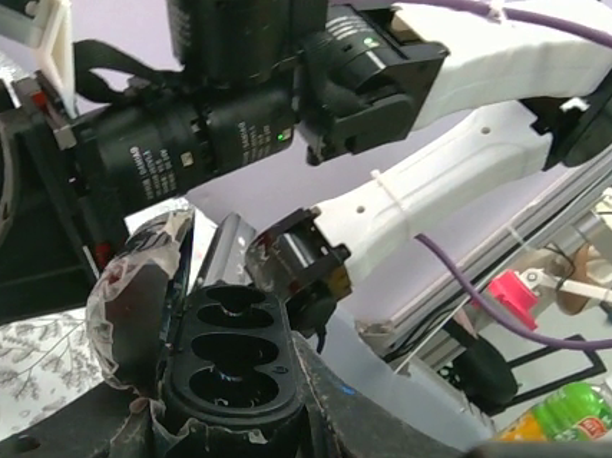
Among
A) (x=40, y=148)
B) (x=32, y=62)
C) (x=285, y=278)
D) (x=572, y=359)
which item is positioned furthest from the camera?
(x=572, y=359)

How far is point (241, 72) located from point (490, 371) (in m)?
1.796

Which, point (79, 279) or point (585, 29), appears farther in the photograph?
point (585, 29)

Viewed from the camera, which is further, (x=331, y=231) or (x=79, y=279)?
(x=331, y=231)

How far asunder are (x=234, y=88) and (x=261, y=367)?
185mm

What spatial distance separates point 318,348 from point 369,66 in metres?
0.319

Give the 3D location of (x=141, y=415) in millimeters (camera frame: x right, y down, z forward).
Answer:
(-26, 29, 84)

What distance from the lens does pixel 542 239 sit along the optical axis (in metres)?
0.757

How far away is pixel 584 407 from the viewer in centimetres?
63.7

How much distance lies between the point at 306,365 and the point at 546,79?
35.8cm

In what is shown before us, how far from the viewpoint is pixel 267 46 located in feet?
0.830

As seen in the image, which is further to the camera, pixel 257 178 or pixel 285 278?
pixel 257 178

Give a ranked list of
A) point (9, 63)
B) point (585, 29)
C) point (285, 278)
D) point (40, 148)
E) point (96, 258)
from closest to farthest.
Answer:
1. point (40, 148)
2. point (96, 258)
3. point (585, 29)
4. point (285, 278)
5. point (9, 63)

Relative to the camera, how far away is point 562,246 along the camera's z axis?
76.2cm

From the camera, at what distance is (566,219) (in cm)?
74.5

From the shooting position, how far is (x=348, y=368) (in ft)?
2.306

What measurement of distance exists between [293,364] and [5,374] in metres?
0.290

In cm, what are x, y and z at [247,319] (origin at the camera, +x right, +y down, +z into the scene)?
(-1.3, 2.1, 12.5)

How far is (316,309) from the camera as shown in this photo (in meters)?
0.456

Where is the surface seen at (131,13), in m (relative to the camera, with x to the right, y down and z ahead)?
(-0.211, -0.260, 0.676)

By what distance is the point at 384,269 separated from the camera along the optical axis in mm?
808

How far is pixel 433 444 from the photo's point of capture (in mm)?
77

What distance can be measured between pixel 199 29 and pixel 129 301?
0.174 meters
